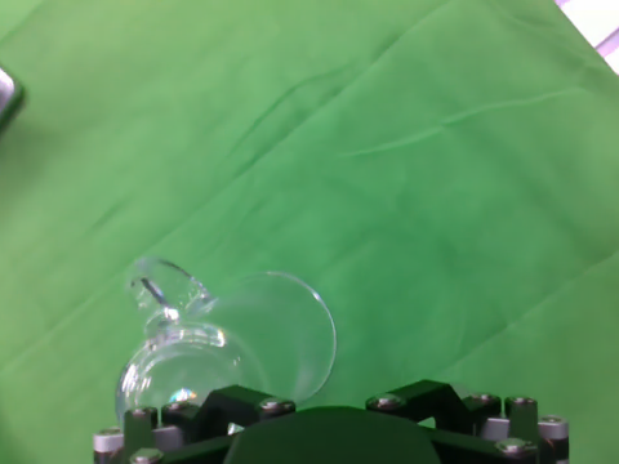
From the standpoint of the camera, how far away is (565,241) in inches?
13.56

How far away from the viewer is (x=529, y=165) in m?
0.347

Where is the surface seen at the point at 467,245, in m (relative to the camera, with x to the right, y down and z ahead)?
(0.098, 0.008, 0.357)

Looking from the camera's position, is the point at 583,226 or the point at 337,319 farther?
the point at 337,319

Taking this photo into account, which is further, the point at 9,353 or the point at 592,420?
the point at 9,353

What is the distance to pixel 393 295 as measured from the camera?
36.9cm

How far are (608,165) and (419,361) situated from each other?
6.47 inches

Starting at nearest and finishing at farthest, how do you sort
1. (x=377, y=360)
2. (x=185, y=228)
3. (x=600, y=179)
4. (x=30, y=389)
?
(x=600, y=179), (x=377, y=360), (x=185, y=228), (x=30, y=389)

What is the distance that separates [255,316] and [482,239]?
155 mm

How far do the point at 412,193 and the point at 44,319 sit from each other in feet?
0.886

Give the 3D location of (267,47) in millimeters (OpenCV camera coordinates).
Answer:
(-27, -120, 380)

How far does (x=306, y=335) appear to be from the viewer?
15.03 inches

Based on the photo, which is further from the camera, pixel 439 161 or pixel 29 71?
pixel 29 71

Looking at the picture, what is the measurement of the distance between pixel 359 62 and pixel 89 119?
0.188m

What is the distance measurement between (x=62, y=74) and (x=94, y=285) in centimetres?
14.7

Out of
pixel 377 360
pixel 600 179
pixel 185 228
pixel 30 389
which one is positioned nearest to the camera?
pixel 600 179

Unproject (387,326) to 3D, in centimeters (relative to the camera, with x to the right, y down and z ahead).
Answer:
(5.0, 6.1, 37.0)

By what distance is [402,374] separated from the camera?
0.369 m

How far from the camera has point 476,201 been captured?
13.98 inches

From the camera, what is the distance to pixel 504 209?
35.2 cm

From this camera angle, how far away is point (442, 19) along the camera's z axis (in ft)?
1.164

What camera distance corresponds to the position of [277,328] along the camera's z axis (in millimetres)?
386

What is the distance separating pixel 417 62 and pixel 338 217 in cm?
10.9
